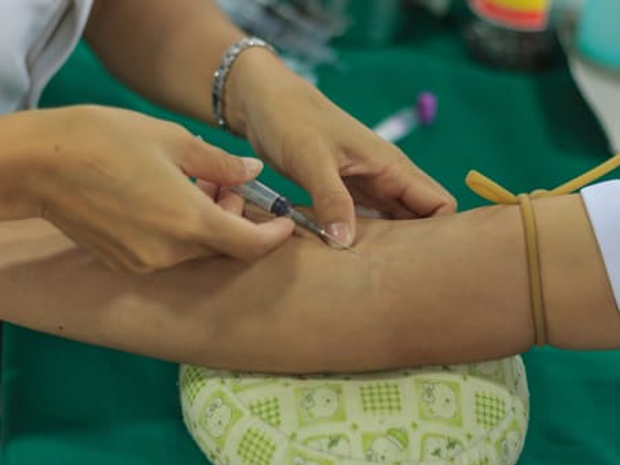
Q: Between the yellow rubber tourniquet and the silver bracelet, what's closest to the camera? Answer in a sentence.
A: Out of the yellow rubber tourniquet and the silver bracelet, closest to the camera is the yellow rubber tourniquet.
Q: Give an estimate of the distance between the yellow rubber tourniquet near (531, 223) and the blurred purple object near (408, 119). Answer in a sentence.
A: The estimated distance from the blurred purple object near (408, 119) to the yellow rubber tourniquet near (531, 223) is 14.2 inches.
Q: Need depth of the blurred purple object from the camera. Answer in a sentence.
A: Along the camera's viewing axis, the blurred purple object is 43.7 inches out.
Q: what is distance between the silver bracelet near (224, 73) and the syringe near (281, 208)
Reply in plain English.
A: Straight-line distance, the silver bracelet near (224, 73) to the syringe near (281, 208): 5.8 inches.
